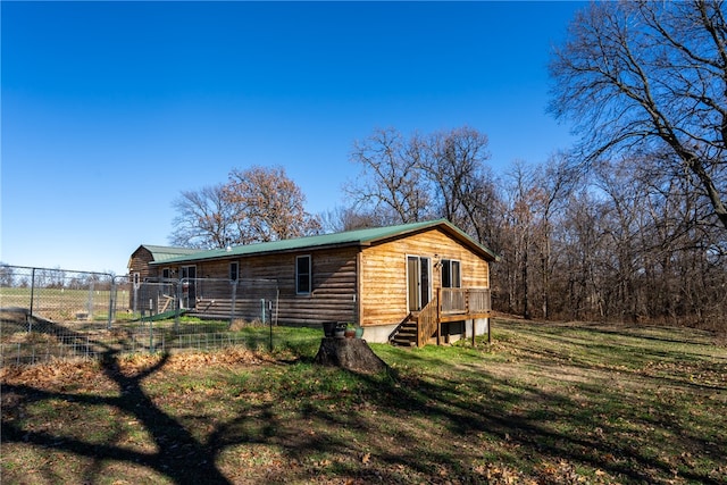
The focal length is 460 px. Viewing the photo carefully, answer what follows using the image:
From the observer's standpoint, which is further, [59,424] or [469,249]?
[469,249]

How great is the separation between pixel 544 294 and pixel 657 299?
6.42 metres

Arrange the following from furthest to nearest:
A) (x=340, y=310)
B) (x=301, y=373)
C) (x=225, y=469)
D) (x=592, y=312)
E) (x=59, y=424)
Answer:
1. (x=592, y=312)
2. (x=340, y=310)
3. (x=301, y=373)
4. (x=59, y=424)
5. (x=225, y=469)

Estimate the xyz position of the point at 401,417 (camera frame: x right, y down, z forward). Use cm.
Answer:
(61, 279, 730)

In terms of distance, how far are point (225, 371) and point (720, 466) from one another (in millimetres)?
8196

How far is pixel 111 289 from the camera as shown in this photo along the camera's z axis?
494 inches

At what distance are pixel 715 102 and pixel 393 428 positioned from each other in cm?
1310

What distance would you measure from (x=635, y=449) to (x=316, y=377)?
556 cm

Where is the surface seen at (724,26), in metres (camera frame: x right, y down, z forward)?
(10.21, -6.11, 12.97)

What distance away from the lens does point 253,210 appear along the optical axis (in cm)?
4434

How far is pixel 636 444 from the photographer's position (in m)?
6.45

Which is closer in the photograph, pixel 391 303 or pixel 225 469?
pixel 225 469

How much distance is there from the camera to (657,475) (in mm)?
5391

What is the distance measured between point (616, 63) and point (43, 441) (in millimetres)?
17557

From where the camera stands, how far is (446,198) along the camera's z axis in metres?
37.8

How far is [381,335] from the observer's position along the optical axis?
49.3ft

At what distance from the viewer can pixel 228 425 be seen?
20.9ft

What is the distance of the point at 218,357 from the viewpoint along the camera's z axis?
1055 cm

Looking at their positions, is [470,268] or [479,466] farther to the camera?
[470,268]

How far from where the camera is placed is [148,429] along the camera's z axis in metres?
6.05

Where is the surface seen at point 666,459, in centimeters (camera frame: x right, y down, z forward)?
(392, 281, 593)

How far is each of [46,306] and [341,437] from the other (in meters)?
12.7

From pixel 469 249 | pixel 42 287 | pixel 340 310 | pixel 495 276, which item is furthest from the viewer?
pixel 495 276
